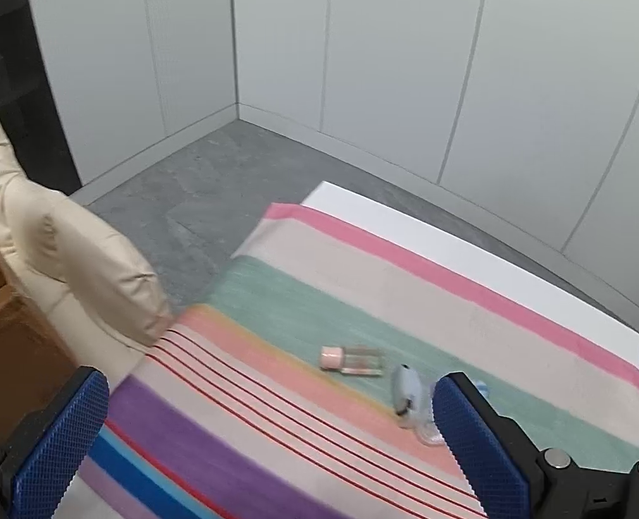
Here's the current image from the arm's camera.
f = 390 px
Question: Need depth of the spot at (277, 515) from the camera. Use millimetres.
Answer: ~265 mm.

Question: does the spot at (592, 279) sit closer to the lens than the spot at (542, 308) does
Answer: Nope.

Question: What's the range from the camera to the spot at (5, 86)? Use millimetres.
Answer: ~708 mm.

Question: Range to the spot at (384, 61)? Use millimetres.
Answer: ~1065 mm.

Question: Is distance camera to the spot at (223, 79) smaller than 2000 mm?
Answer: Yep.

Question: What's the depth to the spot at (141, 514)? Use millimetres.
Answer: ~247 mm.

